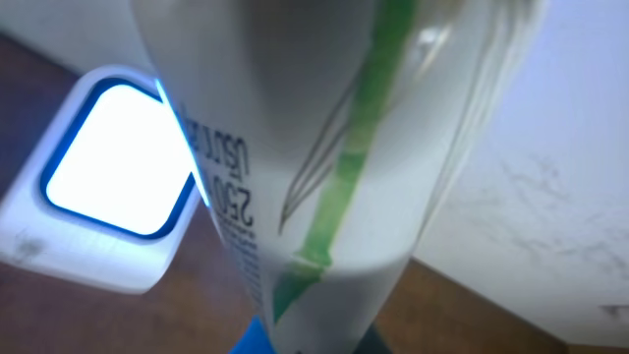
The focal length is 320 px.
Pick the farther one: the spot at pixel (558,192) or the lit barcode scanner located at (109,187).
The spot at pixel (558,192)

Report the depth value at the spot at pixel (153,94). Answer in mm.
202 mm

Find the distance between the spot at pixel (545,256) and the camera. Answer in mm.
372 mm

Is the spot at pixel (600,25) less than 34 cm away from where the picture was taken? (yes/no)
Yes

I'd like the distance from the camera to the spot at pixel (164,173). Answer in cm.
20.3 cm

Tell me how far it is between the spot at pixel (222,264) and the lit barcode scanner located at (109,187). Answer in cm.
12.4 cm

